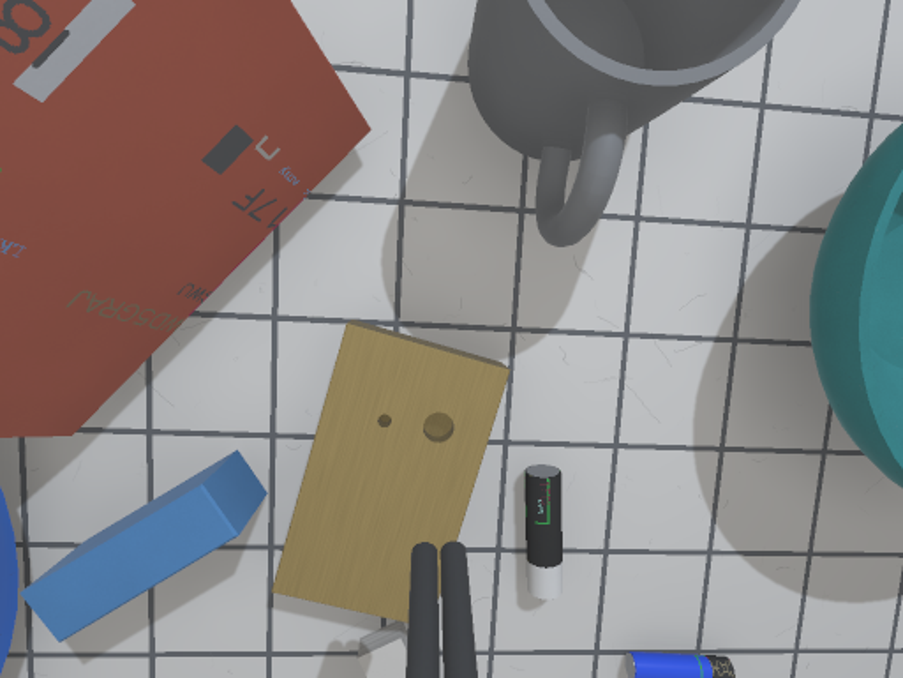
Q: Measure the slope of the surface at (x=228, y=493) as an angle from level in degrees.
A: 90
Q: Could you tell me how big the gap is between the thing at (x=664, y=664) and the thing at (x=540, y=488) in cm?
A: 4.6
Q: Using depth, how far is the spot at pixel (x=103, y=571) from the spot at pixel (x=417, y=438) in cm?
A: 10.8
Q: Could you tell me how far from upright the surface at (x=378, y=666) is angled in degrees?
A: 90
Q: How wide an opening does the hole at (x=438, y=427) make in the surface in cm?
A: 1.1
